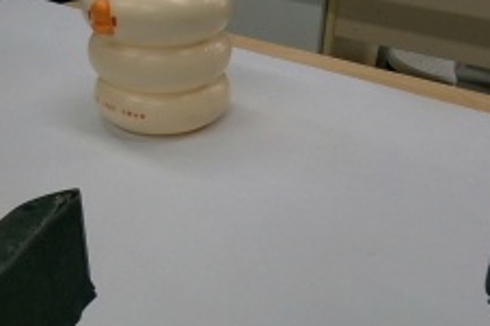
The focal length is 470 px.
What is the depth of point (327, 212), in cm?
27.3
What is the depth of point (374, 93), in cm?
42.0
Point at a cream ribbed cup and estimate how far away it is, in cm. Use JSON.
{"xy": [158, 50], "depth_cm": 30.3}
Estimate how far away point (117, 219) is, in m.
0.261
